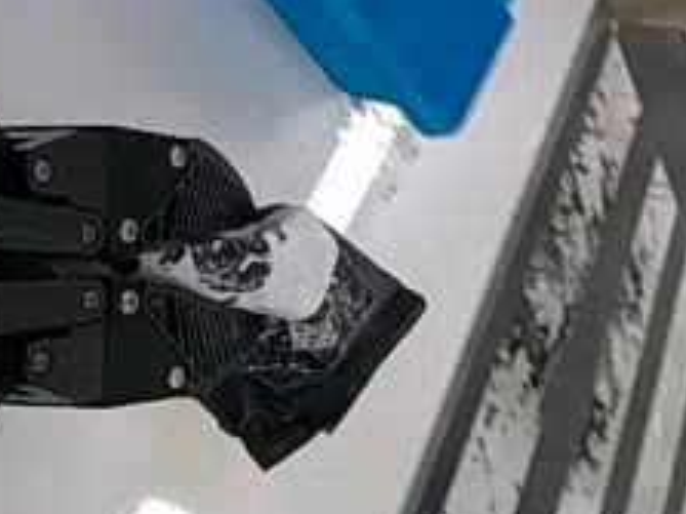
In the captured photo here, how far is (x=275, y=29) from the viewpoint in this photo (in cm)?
38.5

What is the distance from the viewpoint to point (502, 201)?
573 millimetres

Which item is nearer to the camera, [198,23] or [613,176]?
[198,23]

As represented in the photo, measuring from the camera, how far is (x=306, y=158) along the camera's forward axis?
15.97 inches

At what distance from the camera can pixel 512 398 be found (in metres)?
2.05

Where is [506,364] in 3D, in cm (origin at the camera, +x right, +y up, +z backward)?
(50.3, -33.3, -200.9)

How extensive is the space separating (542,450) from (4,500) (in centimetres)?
216.4

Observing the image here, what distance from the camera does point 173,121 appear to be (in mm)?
342

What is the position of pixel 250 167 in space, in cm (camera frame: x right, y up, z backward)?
(-4.8, 4.8, -37.7)

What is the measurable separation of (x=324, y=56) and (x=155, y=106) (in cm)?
10.4

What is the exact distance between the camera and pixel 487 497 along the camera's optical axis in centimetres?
195.0

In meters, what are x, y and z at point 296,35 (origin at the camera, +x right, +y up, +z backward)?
(-0.024, 0.126, -0.391)

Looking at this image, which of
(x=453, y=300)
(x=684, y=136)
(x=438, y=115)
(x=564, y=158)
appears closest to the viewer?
(x=438, y=115)

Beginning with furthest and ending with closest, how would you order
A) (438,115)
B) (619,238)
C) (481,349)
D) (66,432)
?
(619,238)
(481,349)
(438,115)
(66,432)

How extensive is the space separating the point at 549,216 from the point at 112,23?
2.03 meters

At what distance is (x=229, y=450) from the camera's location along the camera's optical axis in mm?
371

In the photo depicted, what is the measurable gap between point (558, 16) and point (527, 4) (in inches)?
2.59

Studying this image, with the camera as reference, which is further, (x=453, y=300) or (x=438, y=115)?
(x=453, y=300)

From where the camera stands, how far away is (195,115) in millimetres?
351

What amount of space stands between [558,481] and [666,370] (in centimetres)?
127.3

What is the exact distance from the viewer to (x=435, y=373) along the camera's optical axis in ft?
1.65

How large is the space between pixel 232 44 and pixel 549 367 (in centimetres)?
206.8
